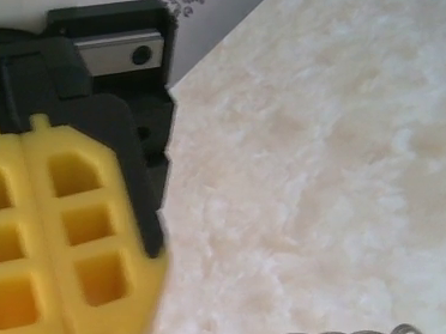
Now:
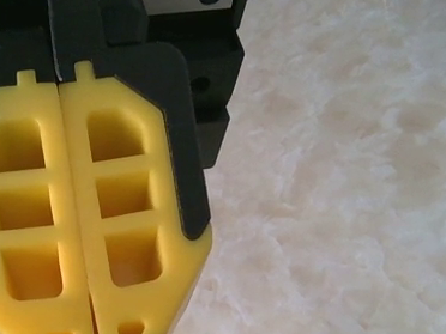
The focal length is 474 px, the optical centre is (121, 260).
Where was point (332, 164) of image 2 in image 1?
[338, 193]
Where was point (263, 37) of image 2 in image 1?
[270, 48]
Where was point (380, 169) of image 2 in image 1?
[390, 200]
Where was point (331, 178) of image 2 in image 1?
[337, 210]
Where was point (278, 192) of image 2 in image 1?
[281, 223]
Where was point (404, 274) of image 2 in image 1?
[413, 324]
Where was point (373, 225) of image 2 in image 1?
[380, 265]
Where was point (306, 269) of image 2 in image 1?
[307, 313]
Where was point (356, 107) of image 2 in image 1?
[365, 127]
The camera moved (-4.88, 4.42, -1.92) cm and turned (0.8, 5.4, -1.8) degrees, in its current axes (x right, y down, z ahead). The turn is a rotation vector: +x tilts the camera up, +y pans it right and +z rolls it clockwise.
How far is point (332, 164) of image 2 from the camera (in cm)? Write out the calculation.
Match in image 1: (338, 193)
Lens distortion: small
Without the rotation = (338, 193) rotated by (-0.8, -5.4, 1.8) degrees = (288, 208)
Shift in x = 288 - 332 = -44 px
Pixels from centre = 288 - 121 = 167 px
Depth = (focal length * move right - pixels from centre * move ahead) / shift = (474 * (-4.88) - 167 * (-1.92)) / (-44) = (-2313.12 - (-320.64)) / (-44) = -1992.48 / (-44) = 45.3 cm
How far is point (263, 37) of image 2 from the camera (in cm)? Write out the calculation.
Match in image 1: (270, 48)
Lens distortion: small
Without the rotation = (270, 48) rotated by (-0.8, -5.4, 1.8) degrees = (228, 65)
Shift in x = 228 - 263 = -35 px
Pixels from centre = 228 - 121 = 107 px
Depth = (focal length * move right - pixels from centre * move ahead) / shift = (474 * (-4.88) - 107 * (-1.92)) / (-35) = (-2313.12 - (-205.44)) / (-35) = -2107.68 / (-35) = 60.2 cm
